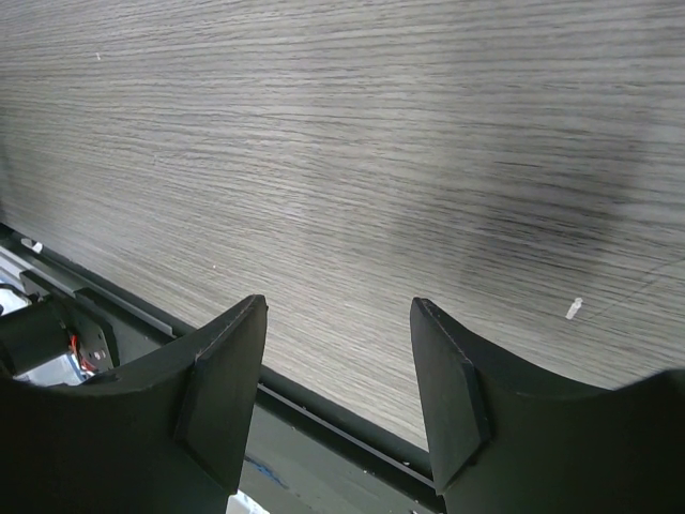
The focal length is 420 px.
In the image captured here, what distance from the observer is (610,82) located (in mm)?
108

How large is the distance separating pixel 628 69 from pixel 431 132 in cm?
5.6

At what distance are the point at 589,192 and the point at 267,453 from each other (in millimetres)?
262

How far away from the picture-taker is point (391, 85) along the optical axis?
0.145 metres

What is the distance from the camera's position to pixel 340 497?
254 millimetres

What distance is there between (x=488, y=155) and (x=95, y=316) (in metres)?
0.395

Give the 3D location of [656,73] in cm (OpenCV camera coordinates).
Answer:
(7.7, -4.5, 10.2)

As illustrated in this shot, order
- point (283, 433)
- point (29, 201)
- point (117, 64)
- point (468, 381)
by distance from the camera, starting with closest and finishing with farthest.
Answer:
1. point (468, 381)
2. point (117, 64)
3. point (283, 433)
4. point (29, 201)

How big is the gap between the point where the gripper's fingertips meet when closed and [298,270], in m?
0.062

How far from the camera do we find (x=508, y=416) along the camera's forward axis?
0.062 m

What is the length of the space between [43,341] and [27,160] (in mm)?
175

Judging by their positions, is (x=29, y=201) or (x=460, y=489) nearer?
(x=460, y=489)

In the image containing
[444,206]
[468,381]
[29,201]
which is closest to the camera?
[468,381]

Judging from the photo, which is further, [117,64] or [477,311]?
[117,64]

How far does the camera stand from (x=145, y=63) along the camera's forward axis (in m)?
0.224

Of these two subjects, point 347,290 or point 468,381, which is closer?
point 468,381

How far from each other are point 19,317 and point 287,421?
322mm

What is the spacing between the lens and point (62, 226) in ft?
1.244

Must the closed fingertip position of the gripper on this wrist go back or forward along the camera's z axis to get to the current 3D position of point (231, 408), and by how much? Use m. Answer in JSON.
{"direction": "back", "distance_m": 0.043}

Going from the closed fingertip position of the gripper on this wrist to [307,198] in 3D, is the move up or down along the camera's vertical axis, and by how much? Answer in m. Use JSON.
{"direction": "up", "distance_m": 0.044}

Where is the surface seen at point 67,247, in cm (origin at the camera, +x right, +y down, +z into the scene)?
(-25.8, -0.8, 38.8)

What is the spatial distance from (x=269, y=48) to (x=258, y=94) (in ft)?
0.066

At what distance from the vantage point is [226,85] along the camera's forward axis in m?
0.193

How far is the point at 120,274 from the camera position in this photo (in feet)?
1.106

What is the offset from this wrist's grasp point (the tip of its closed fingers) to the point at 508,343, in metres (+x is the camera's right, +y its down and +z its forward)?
(0.063, 0.013, 0.002)

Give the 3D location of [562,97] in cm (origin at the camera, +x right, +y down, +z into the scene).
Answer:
(6.1, -4.4, 11.6)

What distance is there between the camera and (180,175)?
23.9 cm
